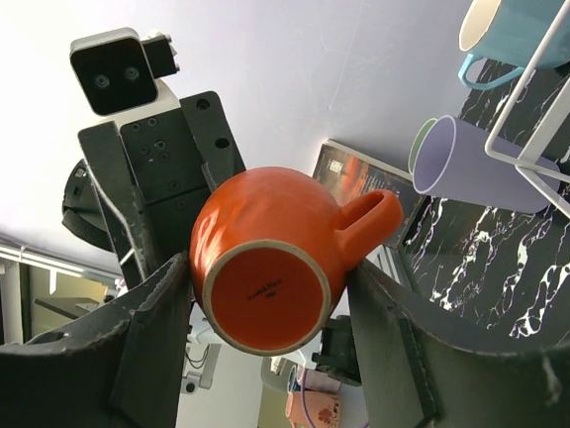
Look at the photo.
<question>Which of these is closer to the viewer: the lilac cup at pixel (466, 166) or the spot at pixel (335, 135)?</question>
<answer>The lilac cup at pixel (466, 166)</answer>
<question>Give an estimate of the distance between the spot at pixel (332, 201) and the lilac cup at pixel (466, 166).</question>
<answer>Approximately 29.4 cm</answer>
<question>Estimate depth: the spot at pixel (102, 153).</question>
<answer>Approximately 19.9 cm</answer>
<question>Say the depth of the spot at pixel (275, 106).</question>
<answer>Approximately 72.4 cm</answer>
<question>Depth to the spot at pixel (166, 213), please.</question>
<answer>Approximately 21.6 cm</answer>
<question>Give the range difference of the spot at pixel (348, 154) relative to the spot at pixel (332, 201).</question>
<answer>Approximately 57.9 cm</answer>
